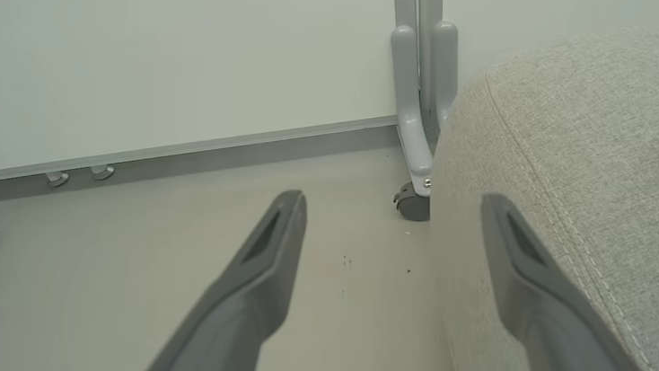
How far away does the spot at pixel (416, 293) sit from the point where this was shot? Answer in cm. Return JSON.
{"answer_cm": 57.7}
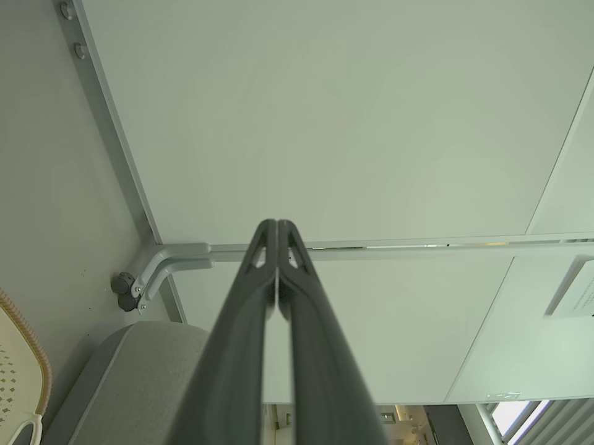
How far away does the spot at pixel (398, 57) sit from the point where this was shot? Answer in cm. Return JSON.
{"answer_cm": 66.6}
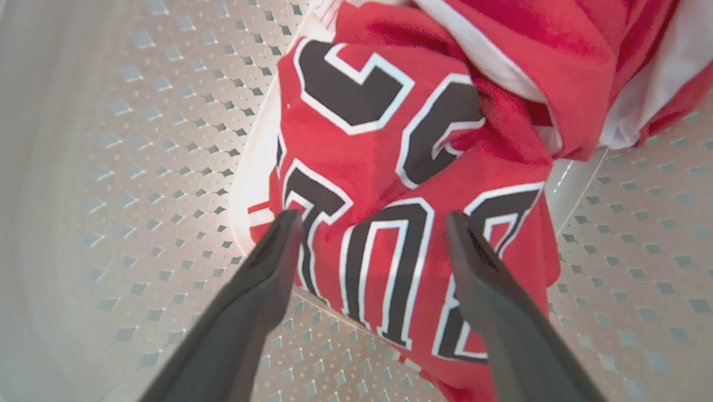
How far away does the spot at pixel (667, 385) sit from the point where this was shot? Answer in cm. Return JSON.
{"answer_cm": 13.2}
